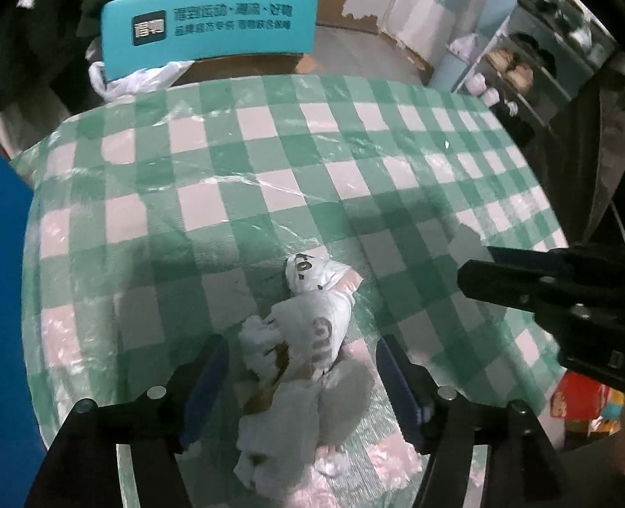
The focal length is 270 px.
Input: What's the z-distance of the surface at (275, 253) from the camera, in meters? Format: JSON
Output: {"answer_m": 0.176}
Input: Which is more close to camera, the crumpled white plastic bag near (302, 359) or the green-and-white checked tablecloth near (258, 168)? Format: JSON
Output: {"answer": "crumpled white plastic bag"}
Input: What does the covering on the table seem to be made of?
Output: It seems to be made of shiny, wrinkled plastic.
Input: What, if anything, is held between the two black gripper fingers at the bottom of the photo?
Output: Nothing is gripped; the fingers are open on either side of a crumpled white bundle.
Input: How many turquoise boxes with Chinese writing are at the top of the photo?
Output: One
